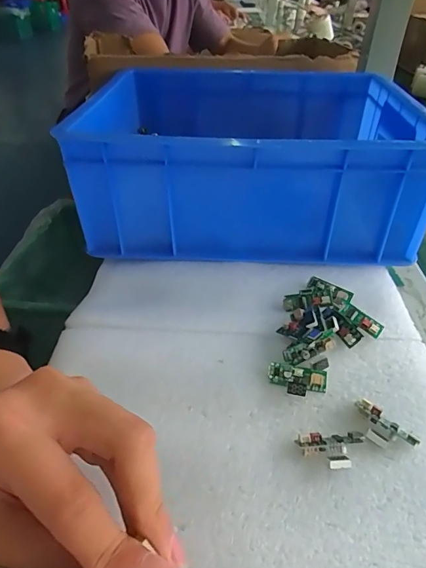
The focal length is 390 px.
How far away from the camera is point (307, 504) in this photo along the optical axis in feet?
0.700

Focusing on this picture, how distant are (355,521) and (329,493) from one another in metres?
0.016

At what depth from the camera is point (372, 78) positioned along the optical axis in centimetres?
46.5

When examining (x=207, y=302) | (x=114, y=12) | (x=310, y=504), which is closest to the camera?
(x=310, y=504)

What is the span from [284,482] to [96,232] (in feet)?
0.868

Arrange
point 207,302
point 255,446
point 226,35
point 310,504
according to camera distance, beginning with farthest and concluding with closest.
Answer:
1. point 226,35
2. point 207,302
3. point 255,446
4. point 310,504

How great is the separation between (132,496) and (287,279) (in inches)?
9.30

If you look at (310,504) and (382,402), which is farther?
(382,402)

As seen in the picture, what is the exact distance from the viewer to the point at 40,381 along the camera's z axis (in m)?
0.174

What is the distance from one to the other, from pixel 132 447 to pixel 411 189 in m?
0.296

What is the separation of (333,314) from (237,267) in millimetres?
106

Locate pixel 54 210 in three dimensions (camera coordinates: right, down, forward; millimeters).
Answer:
(-461, -217, 1138)

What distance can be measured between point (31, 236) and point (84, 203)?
2.732 feet

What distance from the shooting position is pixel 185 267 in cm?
37.7

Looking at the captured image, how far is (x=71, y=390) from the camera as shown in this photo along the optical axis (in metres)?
0.174

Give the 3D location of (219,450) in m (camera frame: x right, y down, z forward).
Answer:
(0.004, 0.096, 0.237)

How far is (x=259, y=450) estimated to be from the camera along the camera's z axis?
23.7cm

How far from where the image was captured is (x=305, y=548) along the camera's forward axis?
0.200m

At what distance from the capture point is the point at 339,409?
25.4 centimetres

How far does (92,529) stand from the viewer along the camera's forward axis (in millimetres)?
148

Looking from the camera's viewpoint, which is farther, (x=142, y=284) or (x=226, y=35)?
(x=226, y=35)

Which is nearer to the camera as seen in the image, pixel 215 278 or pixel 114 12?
pixel 215 278

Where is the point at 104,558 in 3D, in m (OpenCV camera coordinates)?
(-0.037, 0.094, 0.145)
